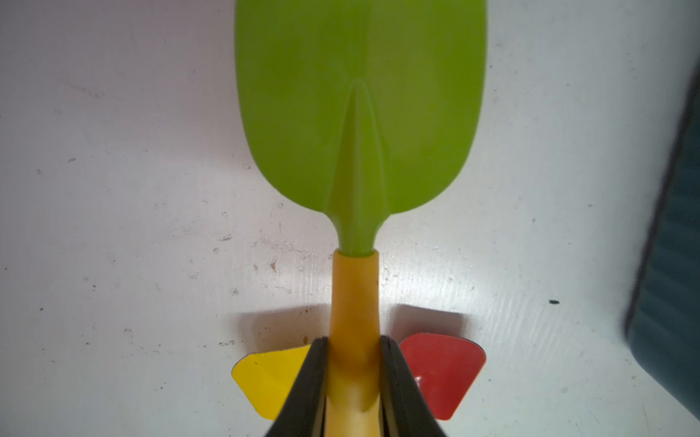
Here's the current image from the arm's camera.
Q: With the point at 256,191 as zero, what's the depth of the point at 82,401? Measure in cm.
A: About 5.0 cm further away.
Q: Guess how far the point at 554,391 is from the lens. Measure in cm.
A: Estimated at 20.2 cm.
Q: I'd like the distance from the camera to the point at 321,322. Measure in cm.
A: 18.2 cm.
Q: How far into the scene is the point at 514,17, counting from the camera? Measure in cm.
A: 12.7 cm.
